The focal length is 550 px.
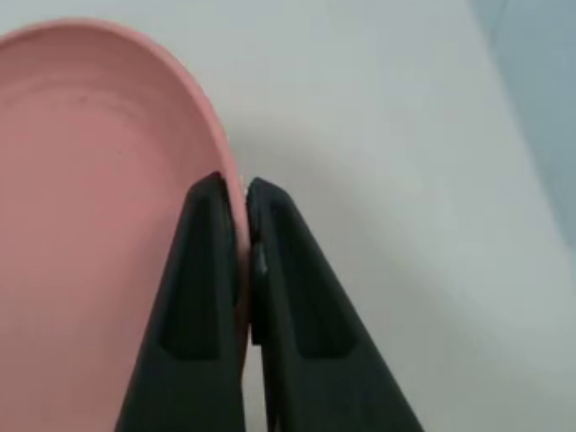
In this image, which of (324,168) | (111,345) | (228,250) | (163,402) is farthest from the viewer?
(324,168)

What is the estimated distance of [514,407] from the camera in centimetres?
15.4

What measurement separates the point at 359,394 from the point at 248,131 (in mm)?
136

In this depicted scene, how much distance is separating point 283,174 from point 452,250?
0.192 ft

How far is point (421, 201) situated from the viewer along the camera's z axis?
18.5cm

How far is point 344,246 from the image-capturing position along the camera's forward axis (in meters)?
0.176

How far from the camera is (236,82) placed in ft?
0.690

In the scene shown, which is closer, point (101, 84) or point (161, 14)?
point (101, 84)

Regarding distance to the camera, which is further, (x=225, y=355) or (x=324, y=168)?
(x=324, y=168)

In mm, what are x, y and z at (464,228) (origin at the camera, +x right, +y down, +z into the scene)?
(54, 4, 180)

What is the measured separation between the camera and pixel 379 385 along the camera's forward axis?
7.8 centimetres

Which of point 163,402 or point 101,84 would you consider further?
point 101,84

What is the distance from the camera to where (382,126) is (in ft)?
0.655

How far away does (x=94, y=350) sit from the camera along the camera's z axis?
13.6 cm

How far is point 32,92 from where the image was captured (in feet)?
0.511

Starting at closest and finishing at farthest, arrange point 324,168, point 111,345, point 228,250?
point 228,250, point 111,345, point 324,168

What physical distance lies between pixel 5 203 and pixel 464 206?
14.4 cm

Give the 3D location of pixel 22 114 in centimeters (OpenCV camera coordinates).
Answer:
(-8.2, -3.2, 15.7)

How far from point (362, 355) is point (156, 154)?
0.082 metres

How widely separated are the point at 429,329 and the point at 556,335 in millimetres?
34

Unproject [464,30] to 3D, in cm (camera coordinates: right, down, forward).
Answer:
(6.7, -7.2, 22.3)

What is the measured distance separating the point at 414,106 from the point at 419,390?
100 millimetres

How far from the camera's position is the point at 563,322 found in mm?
165
